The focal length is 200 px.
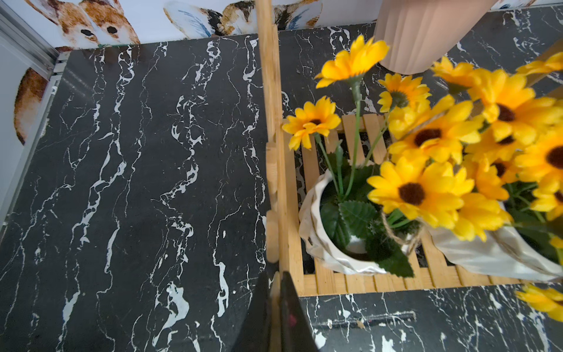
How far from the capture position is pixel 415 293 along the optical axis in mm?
221

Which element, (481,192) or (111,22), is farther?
(111,22)

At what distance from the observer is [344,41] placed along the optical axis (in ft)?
1.182

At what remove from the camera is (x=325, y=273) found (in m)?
0.206

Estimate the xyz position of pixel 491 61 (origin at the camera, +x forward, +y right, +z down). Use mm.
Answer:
(337, 371, -177)

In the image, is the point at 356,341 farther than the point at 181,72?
No

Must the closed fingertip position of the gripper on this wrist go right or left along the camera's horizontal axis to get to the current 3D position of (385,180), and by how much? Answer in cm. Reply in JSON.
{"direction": "right", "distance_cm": 7.2}

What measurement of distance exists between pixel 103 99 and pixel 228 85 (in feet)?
0.686

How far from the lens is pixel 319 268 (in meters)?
0.208

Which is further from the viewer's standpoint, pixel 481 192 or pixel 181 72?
pixel 181 72

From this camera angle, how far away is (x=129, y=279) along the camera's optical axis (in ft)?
0.765

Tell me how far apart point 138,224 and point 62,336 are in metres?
0.126

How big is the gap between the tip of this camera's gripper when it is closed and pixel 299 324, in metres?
0.035

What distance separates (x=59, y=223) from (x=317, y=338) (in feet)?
1.140

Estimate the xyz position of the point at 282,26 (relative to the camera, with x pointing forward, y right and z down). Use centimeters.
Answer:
(39.3, 1.4, -27.3)

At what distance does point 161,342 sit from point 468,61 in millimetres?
589

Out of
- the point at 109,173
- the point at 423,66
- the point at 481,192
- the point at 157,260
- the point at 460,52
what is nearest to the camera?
the point at 481,192

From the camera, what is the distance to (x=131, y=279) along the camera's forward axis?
233mm

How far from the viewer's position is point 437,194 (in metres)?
0.115

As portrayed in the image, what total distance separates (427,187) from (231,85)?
0.306 metres

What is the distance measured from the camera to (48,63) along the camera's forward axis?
1.233 feet

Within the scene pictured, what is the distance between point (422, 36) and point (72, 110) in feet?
1.767

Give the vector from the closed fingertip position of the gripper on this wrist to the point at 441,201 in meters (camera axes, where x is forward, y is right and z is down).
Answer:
(0.017, 0.095, -0.035)

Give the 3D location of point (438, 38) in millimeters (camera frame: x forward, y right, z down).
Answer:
(259, 216, -165)

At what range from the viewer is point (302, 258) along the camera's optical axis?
0.226 m

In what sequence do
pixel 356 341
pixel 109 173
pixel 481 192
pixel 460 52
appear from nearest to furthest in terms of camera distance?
pixel 481 192 < pixel 356 341 < pixel 109 173 < pixel 460 52

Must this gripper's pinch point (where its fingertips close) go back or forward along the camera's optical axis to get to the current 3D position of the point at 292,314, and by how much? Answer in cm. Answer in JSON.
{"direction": "back", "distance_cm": 3.0}
